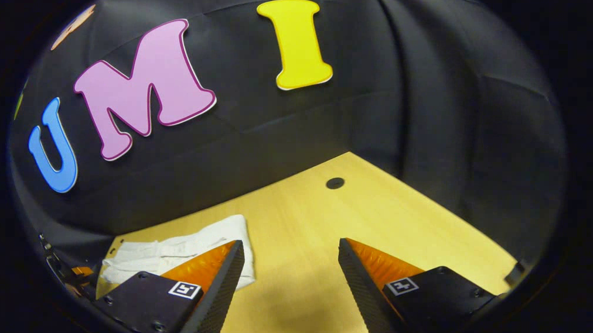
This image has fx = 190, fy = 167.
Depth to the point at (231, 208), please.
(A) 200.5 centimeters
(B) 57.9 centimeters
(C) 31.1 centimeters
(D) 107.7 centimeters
(B) 57.9 centimeters
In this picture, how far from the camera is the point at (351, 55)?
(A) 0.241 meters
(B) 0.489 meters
(B) 0.489 meters
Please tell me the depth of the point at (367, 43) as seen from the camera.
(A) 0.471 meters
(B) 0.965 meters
(A) 0.471 meters
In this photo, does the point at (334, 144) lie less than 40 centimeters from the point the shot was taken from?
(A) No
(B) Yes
(A) No
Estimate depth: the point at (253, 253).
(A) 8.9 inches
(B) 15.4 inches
(B) 15.4 inches
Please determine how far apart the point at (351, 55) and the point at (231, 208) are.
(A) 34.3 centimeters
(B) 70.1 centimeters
(B) 70.1 centimeters
